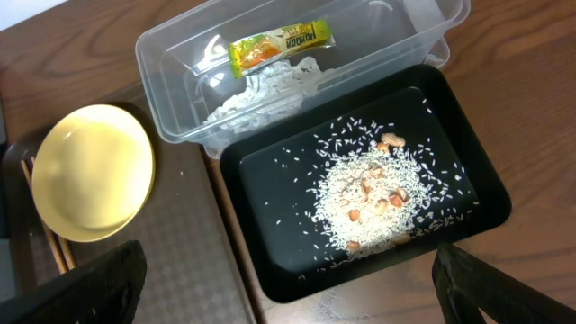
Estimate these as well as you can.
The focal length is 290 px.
The camera is separated from the surface at (301, 211) by 35.7 centimeters.
The z-distance from the camera to the surface at (515, 150) is 33.1 centimeters.
The surface at (208, 174) sits 38.6 centimeters from the camera.
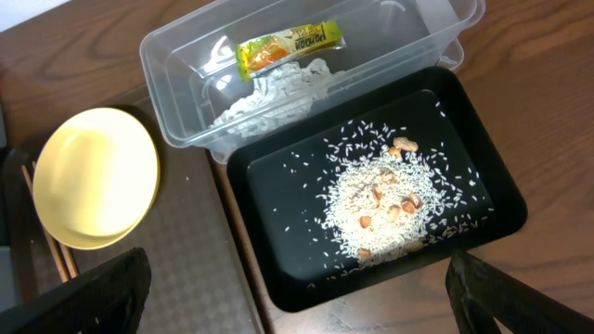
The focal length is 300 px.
The camera is separated from the surface at (324, 169) by 36.3 centimeters.
The z-distance from the camera to the surface at (16, 40) is 47.8 centimeters.
The surface at (280, 226) sits 36.2 centimeters from the camera.
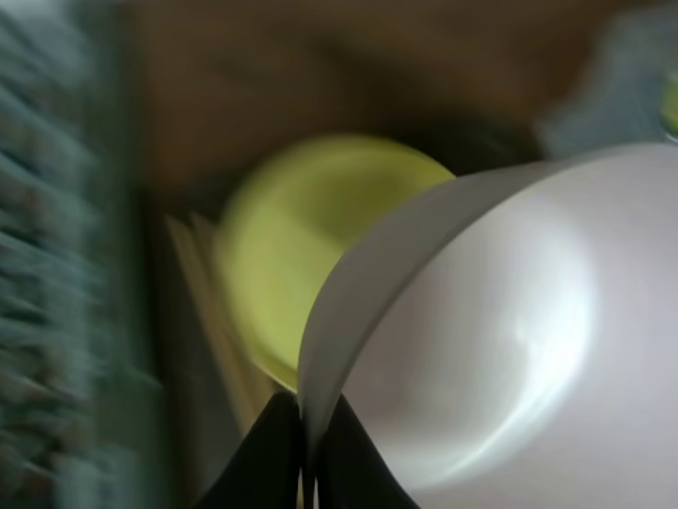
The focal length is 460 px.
The camera is separated from the surface at (423, 160) by 34.0 centimeters.
The z-distance from the camera to the surface at (254, 263) is 32.5 centimeters.
The surface at (271, 455) sits 6.9 centimeters from the camera.
